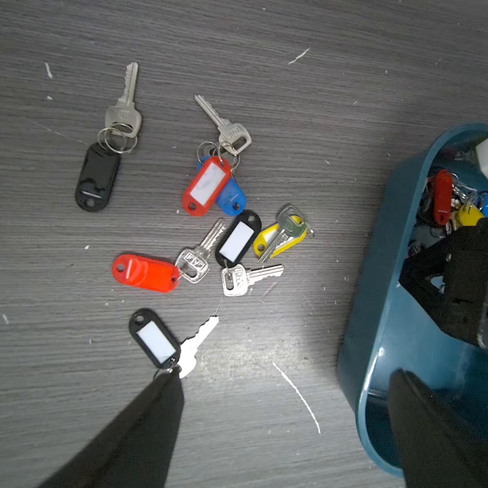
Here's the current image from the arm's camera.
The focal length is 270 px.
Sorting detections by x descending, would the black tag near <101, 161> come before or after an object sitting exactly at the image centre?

After.

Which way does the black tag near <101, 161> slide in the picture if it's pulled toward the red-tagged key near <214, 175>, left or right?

Right.

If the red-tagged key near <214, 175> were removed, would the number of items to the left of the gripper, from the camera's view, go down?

Yes.

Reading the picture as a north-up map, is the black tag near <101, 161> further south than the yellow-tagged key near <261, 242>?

No.

